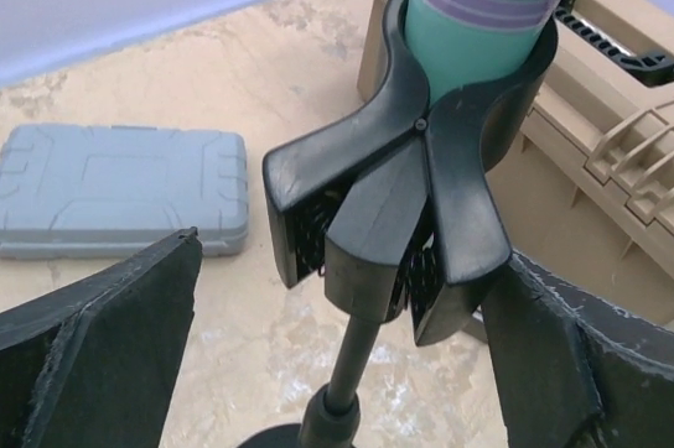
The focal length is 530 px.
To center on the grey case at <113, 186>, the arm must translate left.
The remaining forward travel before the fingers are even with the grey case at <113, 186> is 0.188 m.
